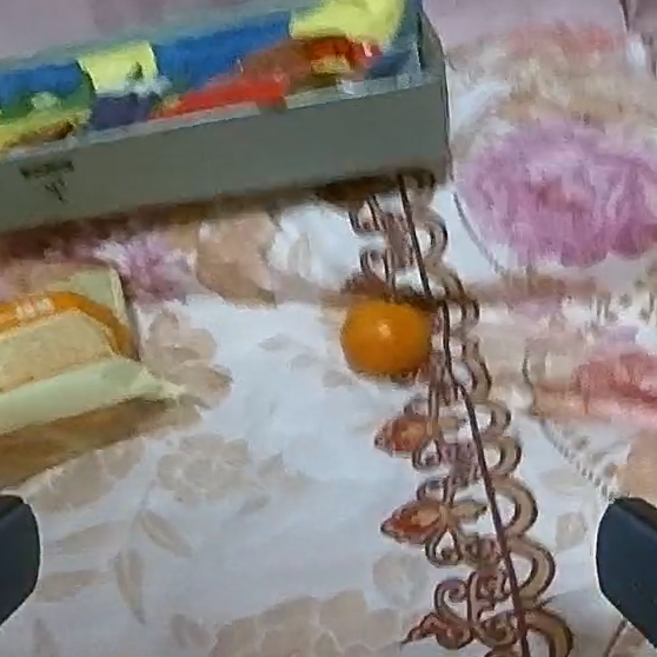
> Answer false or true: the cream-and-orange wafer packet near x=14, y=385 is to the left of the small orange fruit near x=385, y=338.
True
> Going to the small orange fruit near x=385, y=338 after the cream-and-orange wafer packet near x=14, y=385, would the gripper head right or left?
Right
